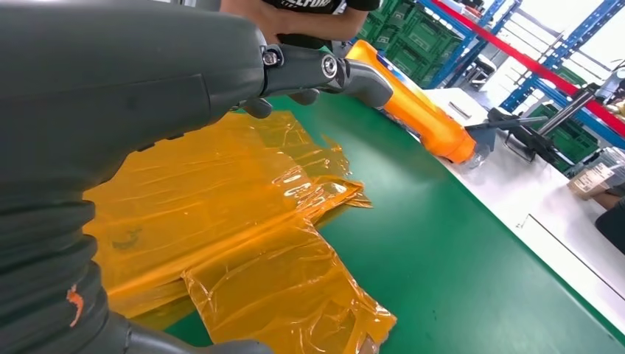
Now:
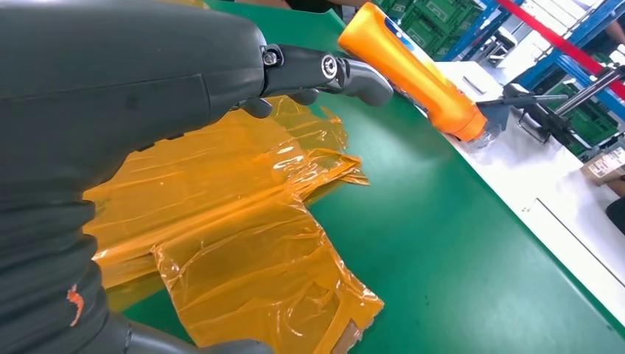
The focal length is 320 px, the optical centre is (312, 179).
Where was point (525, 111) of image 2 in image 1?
[510, 132]
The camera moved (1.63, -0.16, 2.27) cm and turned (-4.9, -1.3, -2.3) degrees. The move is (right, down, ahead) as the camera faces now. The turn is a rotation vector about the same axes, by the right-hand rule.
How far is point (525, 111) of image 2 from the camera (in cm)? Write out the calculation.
In image 1: (510, 132)
Lens distortion: small
Corrected for the turn = (510, 132) rotated by (4.9, 1.3, 2.3) degrees = (526, 111)
Disparity in x = 526 - 525 = 1 px, too small to triangulate
Depth by eye: about 87.0 cm
